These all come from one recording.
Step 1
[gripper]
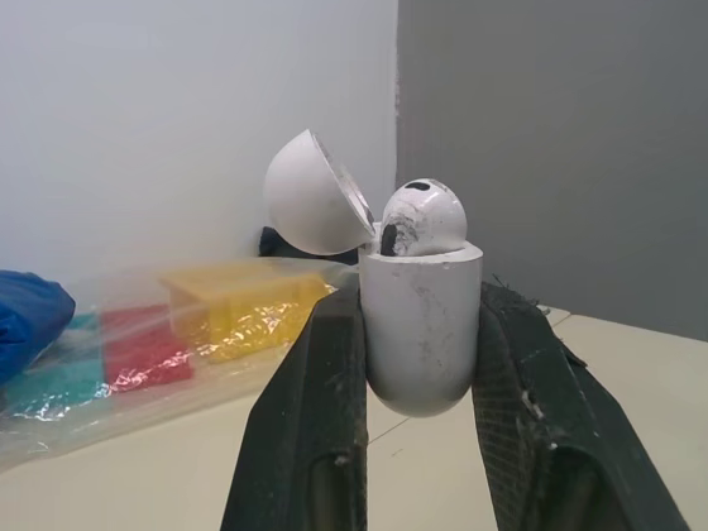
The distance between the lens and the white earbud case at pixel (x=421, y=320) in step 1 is 0.077 metres.
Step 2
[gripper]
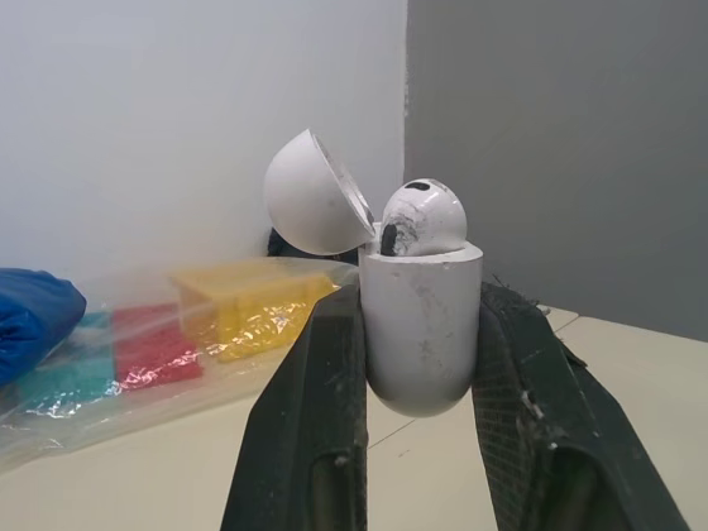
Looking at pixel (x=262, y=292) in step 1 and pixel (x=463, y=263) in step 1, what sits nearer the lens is pixel (x=463, y=263) in step 1.
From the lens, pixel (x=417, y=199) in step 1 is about 0.080 metres away.
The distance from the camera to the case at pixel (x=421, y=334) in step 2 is 0.077 metres.
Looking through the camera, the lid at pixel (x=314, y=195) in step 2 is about 0.078 metres away.
